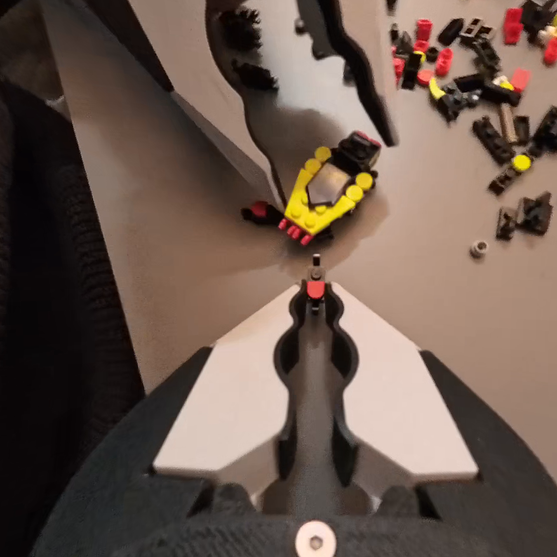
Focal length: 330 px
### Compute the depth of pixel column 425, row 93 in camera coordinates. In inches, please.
about 7.6in

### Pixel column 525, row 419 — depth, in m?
about 0.133m

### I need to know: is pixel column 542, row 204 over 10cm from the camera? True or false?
true

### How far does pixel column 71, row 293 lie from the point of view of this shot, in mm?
about 181mm

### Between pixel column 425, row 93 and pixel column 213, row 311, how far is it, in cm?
about 17.1cm

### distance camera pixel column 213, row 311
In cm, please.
about 16.9cm

